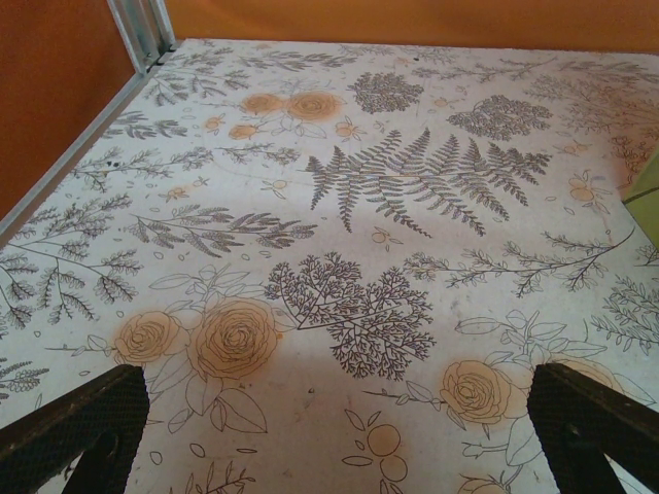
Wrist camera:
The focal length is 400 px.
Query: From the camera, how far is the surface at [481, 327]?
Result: About 18.0 centimeters.
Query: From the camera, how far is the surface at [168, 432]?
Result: About 15.6 centimeters.
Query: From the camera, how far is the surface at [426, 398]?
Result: About 16.1 centimeters.
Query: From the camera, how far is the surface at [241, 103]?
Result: About 31.2 centimeters.
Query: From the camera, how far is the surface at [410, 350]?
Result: About 17.5 centimeters.
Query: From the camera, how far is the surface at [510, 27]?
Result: About 38.3 centimeters.
